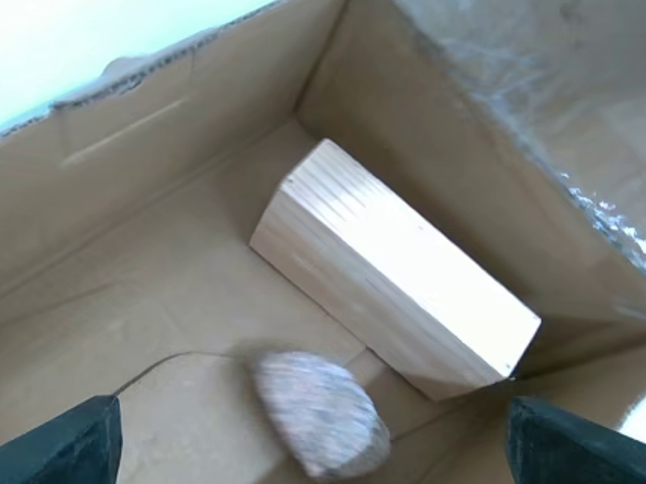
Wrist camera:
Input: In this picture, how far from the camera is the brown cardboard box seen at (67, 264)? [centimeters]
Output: Looks like 28.4 centimeters.
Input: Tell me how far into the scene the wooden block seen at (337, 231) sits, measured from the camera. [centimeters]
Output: The depth is 24.9 centimeters.
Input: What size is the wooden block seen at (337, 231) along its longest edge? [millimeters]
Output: About 124 millimeters.
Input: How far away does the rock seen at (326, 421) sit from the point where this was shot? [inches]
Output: Approximately 10.4 inches.
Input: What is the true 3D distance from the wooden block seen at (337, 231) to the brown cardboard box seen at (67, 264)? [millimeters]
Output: 130 millimeters or so.
